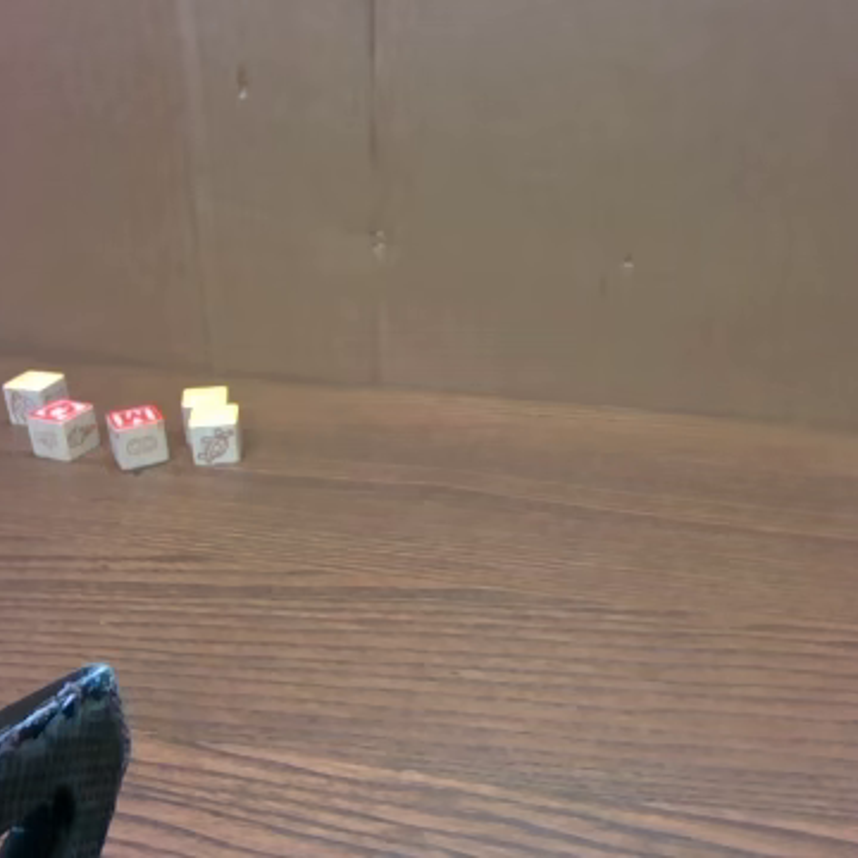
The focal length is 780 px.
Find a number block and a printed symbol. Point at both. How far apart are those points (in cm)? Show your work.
Number block: pixel (63, 420), depth ~ 50.3 cm
Printed symbol: pixel (218, 442), depth ~ 51.1 cm
Offset across the image ~ 10.0 cm
Depth offset = 51.1 - 50.3 = 0.8 cm
Total distance = sqrt(offset across the image**2 + depth offset**2) = sqrt(10.0**2 + 0.8**2) = 10.0 cm
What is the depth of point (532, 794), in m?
0.296
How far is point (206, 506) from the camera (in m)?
0.466
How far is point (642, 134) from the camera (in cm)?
53.4
